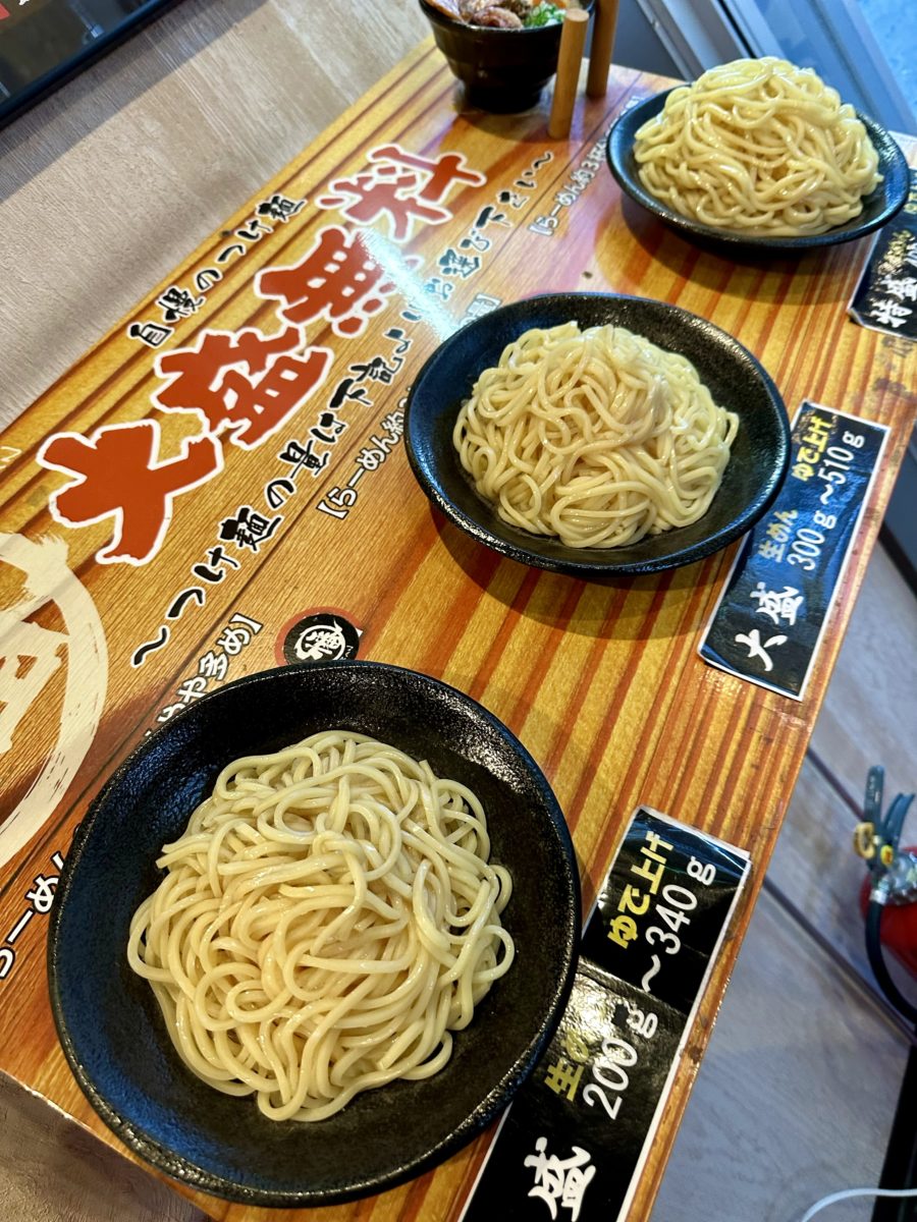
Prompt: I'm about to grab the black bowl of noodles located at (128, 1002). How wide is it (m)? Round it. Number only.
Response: 0.22

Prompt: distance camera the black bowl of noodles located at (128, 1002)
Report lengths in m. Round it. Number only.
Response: 0.38

